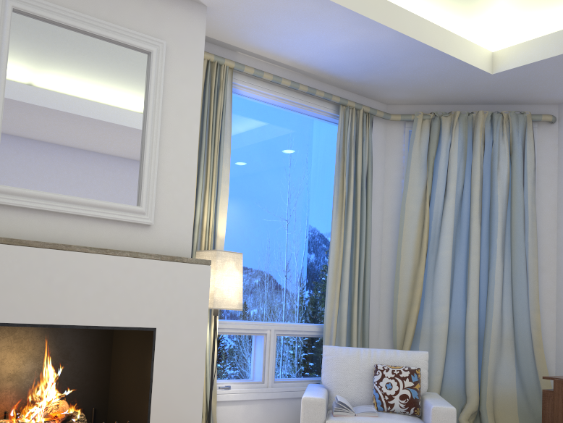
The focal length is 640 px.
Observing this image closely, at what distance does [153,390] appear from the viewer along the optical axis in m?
2.97

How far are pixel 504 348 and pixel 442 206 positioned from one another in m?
1.09

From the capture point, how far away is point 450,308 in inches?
181

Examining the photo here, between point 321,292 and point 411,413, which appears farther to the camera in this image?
point 321,292

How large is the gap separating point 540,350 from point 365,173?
173 cm

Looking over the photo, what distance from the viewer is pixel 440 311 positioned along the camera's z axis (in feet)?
15.0

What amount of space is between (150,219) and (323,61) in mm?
1719

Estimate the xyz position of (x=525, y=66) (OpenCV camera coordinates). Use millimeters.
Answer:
(1521, -899, 4164)

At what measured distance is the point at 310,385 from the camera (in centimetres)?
387

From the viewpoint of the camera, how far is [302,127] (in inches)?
177

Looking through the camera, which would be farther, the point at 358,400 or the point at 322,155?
the point at 322,155

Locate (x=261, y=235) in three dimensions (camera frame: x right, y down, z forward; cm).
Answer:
(-13, 16, 419)

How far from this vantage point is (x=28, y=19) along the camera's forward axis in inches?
113

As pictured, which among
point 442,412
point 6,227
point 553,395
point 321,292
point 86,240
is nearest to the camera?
point 6,227

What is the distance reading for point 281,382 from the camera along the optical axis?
4.11 meters

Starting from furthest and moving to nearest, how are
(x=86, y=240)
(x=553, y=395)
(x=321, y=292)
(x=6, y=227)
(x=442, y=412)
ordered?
1. (x=321, y=292)
2. (x=553, y=395)
3. (x=442, y=412)
4. (x=86, y=240)
5. (x=6, y=227)

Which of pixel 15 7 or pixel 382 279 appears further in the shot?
pixel 382 279

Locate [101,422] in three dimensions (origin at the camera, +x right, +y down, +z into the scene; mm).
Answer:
(-943, 1106, 3261)

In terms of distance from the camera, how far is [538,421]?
14.3 feet

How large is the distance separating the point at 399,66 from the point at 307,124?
0.73 metres

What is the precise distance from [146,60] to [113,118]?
1.19ft

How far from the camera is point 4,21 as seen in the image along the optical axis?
2766 mm

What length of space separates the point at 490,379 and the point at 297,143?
2.10 m
